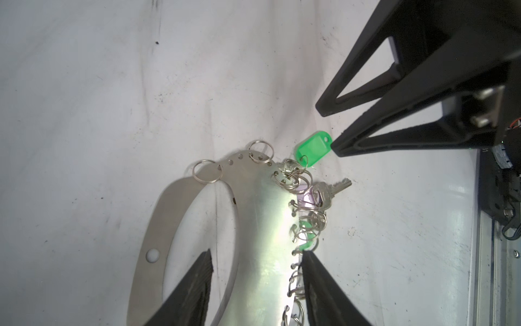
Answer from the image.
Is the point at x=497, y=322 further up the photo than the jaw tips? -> no
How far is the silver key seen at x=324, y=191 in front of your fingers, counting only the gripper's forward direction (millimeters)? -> 87 millimeters
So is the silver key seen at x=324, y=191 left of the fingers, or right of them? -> right
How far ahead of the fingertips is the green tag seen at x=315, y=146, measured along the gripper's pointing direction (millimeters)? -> 104 millimeters
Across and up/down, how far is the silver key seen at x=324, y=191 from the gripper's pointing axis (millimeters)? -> 69 millimeters right, 22 millimeters down
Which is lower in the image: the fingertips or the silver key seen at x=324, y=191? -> the fingertips
